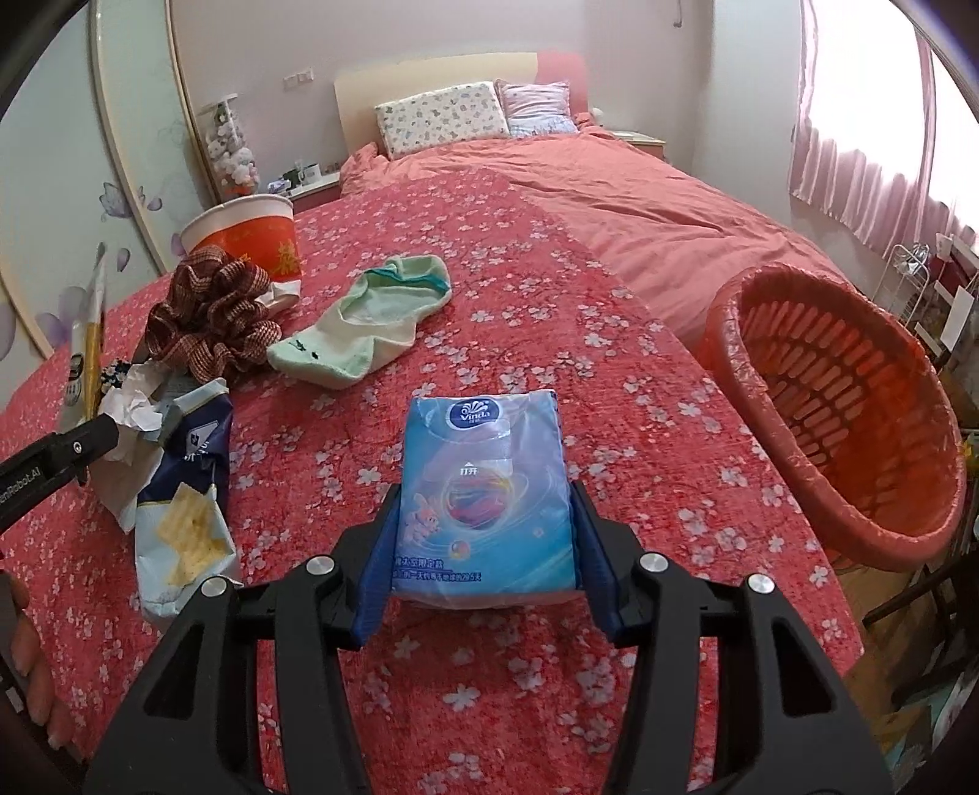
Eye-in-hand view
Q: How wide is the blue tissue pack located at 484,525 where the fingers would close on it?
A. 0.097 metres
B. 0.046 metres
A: B. 0.046 metres
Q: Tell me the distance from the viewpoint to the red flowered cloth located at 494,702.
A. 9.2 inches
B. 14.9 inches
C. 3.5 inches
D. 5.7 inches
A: C. 3.5 inches
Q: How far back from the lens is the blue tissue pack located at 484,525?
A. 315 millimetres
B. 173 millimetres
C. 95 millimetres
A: C. 95 millimetres
